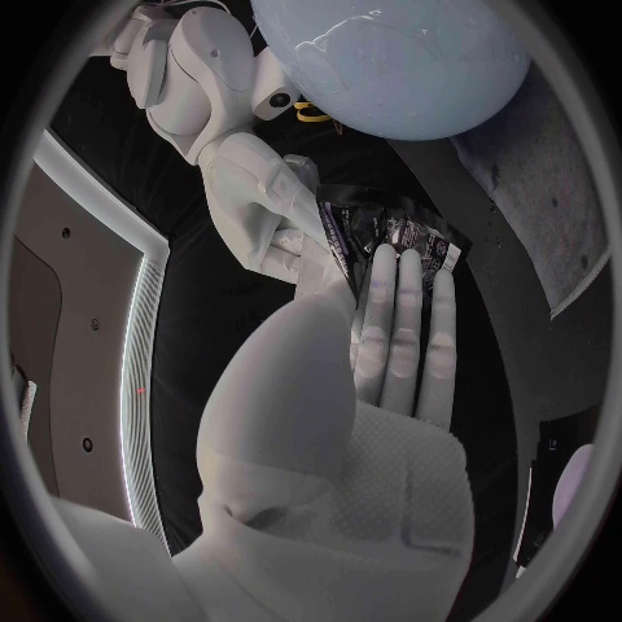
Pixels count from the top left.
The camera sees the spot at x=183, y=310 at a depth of 88.4 cm.
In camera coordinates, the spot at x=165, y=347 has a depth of 86.2 cm.
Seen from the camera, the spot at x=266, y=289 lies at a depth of 71.9 cm.
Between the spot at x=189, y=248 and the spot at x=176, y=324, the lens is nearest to the spot at x=176, y=324.
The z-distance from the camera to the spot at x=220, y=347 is 71.2 cm.
